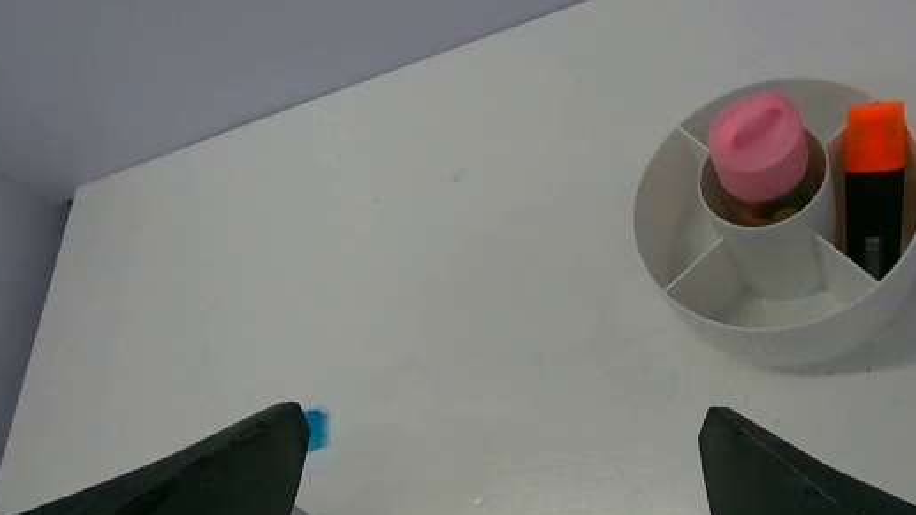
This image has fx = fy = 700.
Find the true width of the cap at [755, 138]. (in centimetres) Return JSON.
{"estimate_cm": 4.1}
Give me the depth of the cap at [755, 138]. (in centimetres) Return JSON.
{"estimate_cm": 30.7}
Please estimate how far the cap at [755, 138] lies from the orange marker at [877, 130]. (in centimetres) Return JSON.
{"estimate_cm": 6.8}
